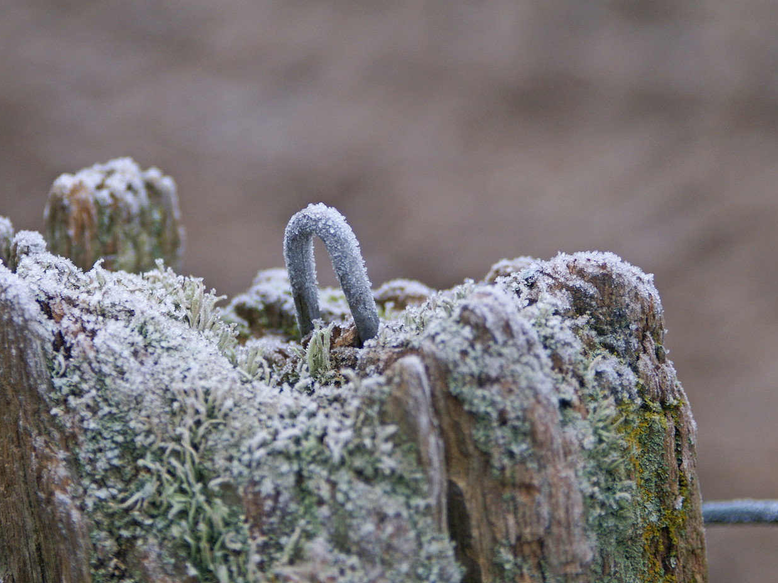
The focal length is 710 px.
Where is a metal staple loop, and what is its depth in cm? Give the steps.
Pixel: (340, 264)
Endpoints: (302, 210), (361, 344)
Size in pixels = sqrt((361 - 302)^2 + (344 - 210)^2) = 146 px
Actual size: about 2.0 cm
Distance = focal length * actual size / size in pixels = 710 * 2.0 / 146 = 9.7 cm
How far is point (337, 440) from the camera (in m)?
0.079
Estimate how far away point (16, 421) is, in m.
0.089
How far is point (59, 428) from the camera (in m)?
0.087
